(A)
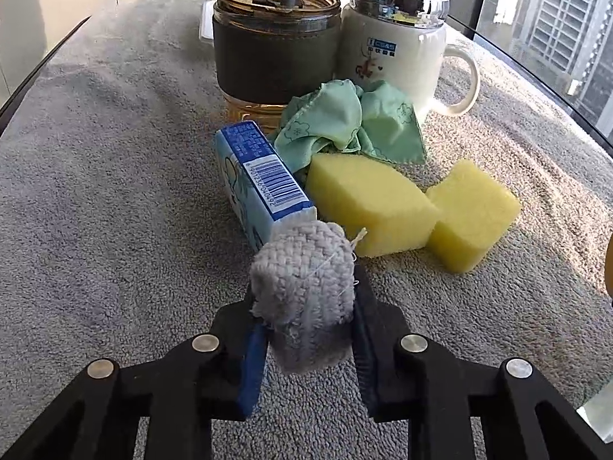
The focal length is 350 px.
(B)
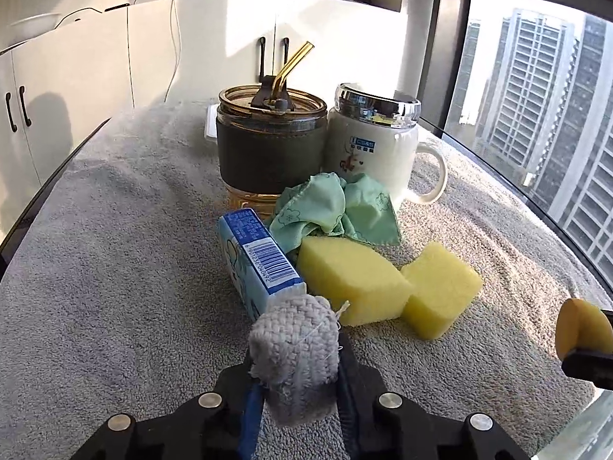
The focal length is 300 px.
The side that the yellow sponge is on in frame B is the right.
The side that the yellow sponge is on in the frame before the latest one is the right.
